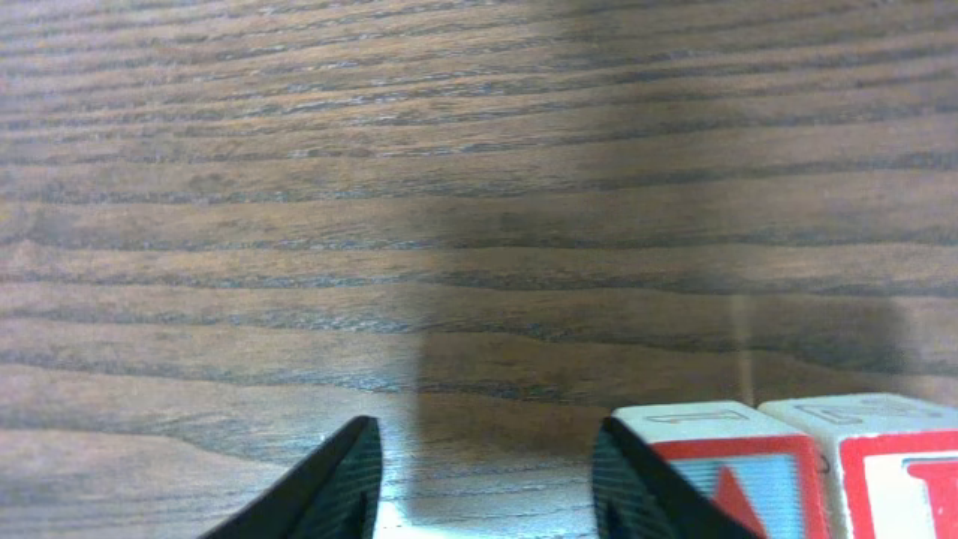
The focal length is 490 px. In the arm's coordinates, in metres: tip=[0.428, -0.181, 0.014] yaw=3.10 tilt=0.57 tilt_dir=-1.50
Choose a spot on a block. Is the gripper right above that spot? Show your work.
Block: at (883, 433)
Going straight down, the gripper lands at: (485, 420)
Gap right in the image ~ 0.069 m
Gap up in the image ~ 0.005 m (measured parallel to the ground, though from here the point appears below the landing spot)
Image right, in the arm's axes = (cos(yaw), sin(yaw)) = (cos(3.10), sin(3.10)) = (-0.999, 0.042)
Image up, in the arm's axes = (-sin(yaw), cos(yaw)) = (-0.042, -0.999)
Move = gap right * image right + gap up * image up = 0.069 * (-0.999, 0.042) + 0.005 * (-0.042, -0.999) = (-0.069, -0.002) m
New position = tip + move = (0.428, -0.181) + (-0.069, -0.002) = (0.359, -0.183) m
Length of the move = sqrt((-0.069)**2 + (-0.002)**2) = 0.069 m
Lined up (within 0.02 m)? 0.069 >= 0.02, so no
